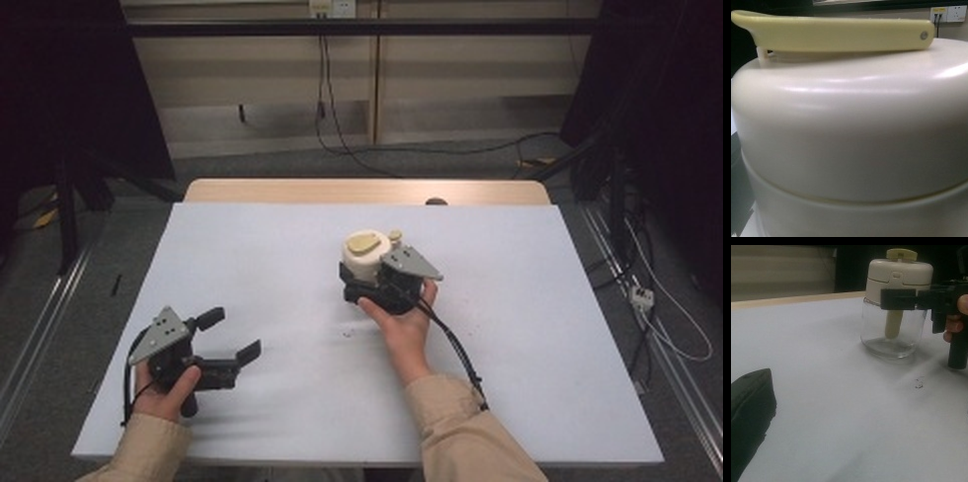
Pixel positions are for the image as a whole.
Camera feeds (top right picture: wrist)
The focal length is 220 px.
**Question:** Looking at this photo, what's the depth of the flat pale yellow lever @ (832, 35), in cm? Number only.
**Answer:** 5.6

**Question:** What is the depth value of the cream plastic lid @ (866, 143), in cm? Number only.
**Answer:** 4.7

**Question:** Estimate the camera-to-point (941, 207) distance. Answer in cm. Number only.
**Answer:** 5.7

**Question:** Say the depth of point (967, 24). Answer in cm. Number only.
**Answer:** 115.1

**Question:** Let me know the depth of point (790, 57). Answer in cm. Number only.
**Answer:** 6.0

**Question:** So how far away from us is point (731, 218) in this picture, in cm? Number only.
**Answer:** 6.6

